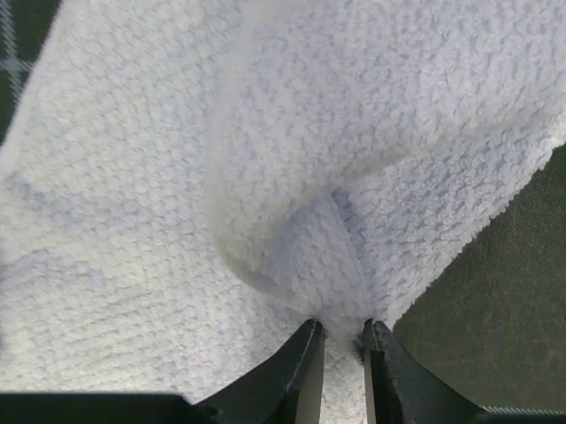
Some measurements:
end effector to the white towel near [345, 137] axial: 1.3 inches
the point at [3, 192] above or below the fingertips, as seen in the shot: above
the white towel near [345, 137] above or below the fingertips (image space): above
